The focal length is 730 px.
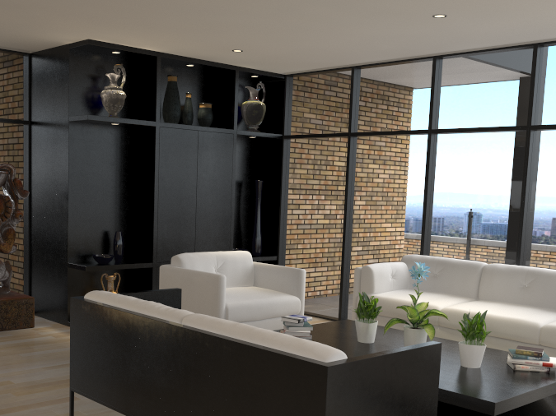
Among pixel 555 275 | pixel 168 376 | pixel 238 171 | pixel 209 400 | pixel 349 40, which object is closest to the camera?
pixel 209 400

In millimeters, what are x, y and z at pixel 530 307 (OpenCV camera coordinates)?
(2055, 817, 6034)

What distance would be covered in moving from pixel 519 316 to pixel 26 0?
14.3ft

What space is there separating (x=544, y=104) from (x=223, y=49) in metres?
2.93

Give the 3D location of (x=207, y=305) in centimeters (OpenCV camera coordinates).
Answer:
(-56, 78, 574)

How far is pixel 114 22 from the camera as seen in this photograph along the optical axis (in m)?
6.02

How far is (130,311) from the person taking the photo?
12.7 ft

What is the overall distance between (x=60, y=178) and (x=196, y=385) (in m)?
4.25

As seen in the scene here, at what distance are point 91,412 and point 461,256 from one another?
13.0 ft

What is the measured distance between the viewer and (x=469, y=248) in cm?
692

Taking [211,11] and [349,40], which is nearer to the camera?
[211,11]

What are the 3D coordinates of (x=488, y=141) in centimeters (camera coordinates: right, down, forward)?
(190, -59, 682)

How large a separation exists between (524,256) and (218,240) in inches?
124

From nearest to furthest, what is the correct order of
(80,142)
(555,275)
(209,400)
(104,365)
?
(209,400), (104,365), (555,275), (80,142)

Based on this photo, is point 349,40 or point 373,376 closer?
point 373,376

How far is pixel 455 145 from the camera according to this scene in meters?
7.06

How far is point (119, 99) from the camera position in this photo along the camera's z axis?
23.1 feet

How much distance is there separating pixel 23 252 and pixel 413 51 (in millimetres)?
4433

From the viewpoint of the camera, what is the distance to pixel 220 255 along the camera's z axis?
6.45 metres

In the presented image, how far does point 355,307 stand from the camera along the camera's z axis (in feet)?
21.8

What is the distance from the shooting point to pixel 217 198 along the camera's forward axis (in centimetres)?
790

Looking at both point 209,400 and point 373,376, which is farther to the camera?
point 209,400

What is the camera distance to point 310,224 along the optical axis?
27.3 ft
